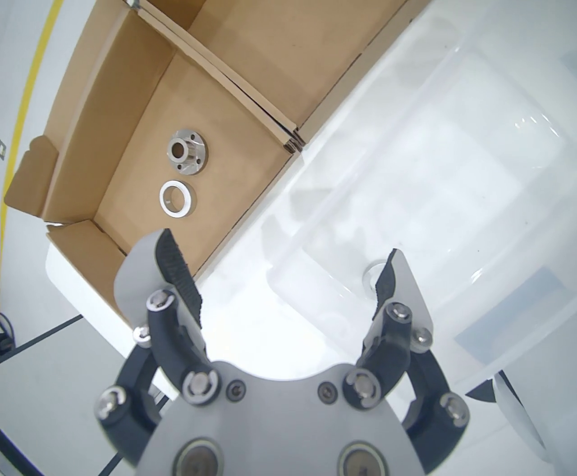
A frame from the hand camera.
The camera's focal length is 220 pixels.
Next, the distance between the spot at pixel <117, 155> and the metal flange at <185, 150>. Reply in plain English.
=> Looks like 13.4 centimetres.
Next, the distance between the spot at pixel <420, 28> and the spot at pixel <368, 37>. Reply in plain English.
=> Looks like 5.1 centimetres.
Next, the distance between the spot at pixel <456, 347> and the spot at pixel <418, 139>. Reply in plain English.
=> Looks like 24.7 centimetres.
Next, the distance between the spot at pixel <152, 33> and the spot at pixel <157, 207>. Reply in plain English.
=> Looks like 20.5 centimetres.
